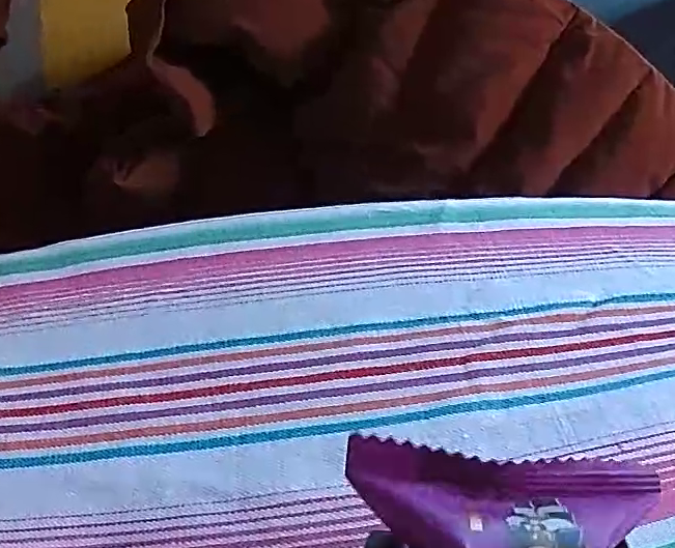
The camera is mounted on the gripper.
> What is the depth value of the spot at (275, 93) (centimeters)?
I'd say 35.4 cm.
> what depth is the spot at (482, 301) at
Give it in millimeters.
Around 180 mm.
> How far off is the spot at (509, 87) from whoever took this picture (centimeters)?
About 33.0 cm.
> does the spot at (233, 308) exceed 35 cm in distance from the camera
no
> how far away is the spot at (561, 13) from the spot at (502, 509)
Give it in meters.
Straight line: 0.312 m.
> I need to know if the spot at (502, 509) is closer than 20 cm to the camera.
yes
